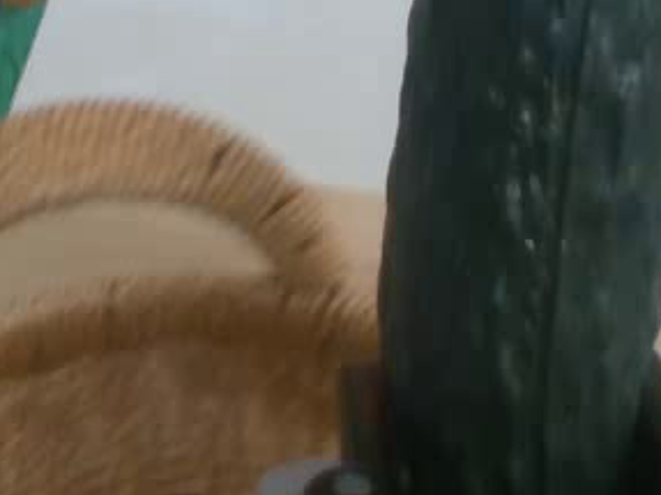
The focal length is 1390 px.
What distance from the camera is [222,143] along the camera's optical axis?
1.020ft

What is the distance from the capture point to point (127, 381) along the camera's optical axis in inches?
13.94

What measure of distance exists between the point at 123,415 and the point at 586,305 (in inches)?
9.05

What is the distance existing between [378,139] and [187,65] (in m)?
0.069

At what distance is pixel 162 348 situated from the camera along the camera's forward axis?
0.346 m

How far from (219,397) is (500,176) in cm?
22.2

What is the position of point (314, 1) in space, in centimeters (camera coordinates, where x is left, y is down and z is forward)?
(0.5, -8.2, 46.2)

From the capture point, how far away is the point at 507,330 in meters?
0.149

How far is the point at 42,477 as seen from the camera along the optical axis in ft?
1.201

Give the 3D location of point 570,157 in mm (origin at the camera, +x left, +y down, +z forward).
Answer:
(-25, -9, 146)

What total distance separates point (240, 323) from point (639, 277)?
7.59 inches

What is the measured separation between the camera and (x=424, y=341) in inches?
6.07

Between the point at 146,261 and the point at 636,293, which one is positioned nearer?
the point at 636,293

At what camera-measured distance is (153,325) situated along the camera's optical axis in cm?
33.9

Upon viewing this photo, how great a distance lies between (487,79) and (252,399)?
0.223 metres

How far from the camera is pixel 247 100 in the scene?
44.9 cm

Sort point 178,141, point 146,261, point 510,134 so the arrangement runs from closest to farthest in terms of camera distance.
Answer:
1. point 510,134
2. point 178,141
3. point 146,261

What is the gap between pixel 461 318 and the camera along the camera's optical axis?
0.151 meters

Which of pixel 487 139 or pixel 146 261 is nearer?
pixel 487 139

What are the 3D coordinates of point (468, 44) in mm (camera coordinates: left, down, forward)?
(-15, -21, 147)

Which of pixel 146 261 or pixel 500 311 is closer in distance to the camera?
pixel 500 311

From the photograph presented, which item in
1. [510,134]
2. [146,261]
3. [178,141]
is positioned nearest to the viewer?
[510,134]

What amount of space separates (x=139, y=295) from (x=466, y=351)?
0.617ft
